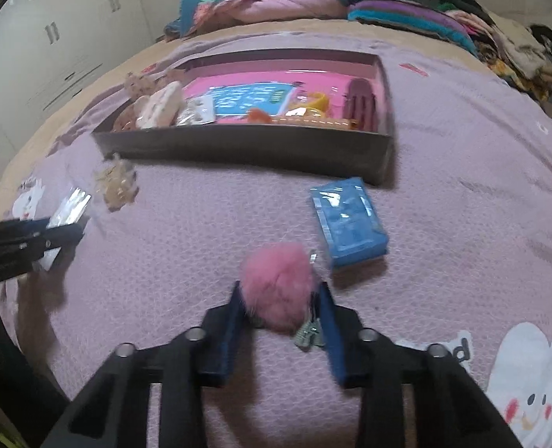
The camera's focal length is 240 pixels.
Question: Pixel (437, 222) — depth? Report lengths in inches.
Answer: Roughly 4.9 inches.

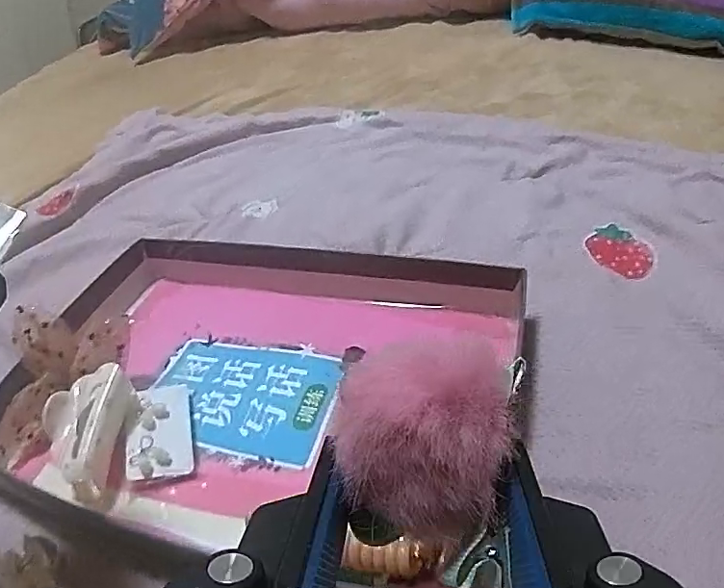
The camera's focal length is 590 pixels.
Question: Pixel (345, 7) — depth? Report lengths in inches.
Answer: Roughly 47.1 inches.

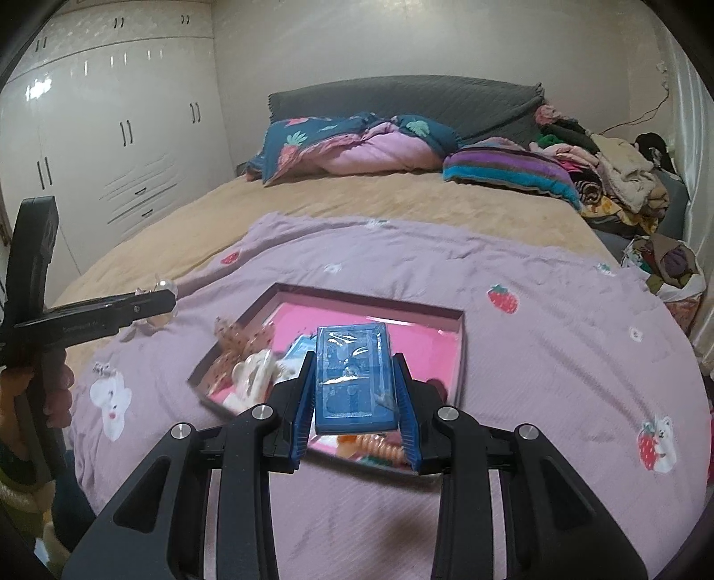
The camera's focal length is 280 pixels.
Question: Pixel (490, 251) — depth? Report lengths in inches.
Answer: Roughly 21.0 inches.

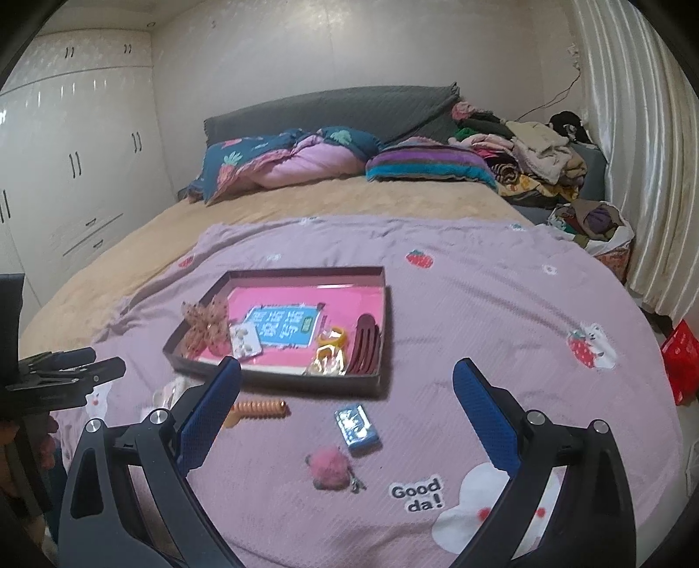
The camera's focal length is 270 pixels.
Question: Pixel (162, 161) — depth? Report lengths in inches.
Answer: Roughly 86.2 inches.

